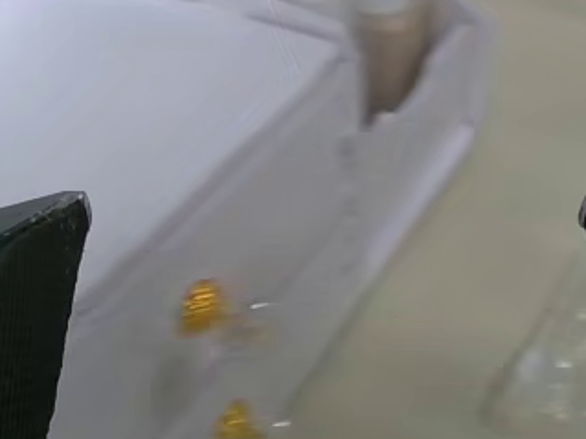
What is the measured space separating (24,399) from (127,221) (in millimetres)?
76

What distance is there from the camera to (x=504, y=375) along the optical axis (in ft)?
0.844

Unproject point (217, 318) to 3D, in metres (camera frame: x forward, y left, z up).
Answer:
(0.182, 0.019, -0.024)

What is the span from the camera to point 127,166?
16.5 cm

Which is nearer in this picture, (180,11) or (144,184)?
(144,184)

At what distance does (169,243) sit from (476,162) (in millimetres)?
215

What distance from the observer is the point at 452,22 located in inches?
11.98

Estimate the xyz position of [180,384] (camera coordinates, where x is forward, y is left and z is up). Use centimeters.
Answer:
(17.8, 2.7, -3.9)

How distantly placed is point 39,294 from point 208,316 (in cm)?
9.7

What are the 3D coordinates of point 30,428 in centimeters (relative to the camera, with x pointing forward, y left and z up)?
(7.9, 2.8, -2.2)

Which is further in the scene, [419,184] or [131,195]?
[419,184]

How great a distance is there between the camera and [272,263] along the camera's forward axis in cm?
19.9

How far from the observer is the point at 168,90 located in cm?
18.6

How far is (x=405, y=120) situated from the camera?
0.882 ft

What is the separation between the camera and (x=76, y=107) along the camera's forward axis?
185mm

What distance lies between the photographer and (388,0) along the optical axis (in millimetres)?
280

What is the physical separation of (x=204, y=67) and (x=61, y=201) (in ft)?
0.355

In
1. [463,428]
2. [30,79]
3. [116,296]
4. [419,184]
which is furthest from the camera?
[419,184]

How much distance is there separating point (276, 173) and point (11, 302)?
113 mm

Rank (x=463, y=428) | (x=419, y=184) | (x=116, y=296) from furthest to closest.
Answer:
1. (x=419, y=184)
2. (x=463, y=428)
3. (x=116, y=296)

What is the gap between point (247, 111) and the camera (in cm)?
17.7

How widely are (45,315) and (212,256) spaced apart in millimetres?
88

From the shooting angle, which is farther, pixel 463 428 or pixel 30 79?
pixel 463 428
